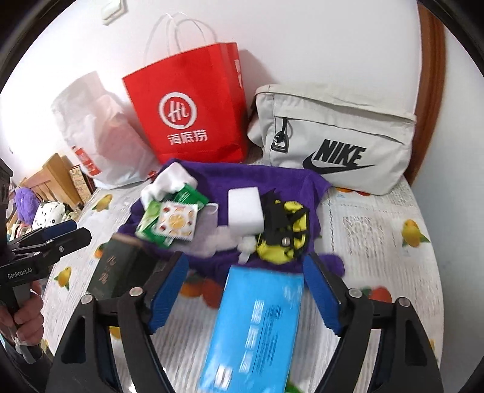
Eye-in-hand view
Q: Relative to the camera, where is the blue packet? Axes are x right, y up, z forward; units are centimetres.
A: (0.4, -14.6, 14.0)
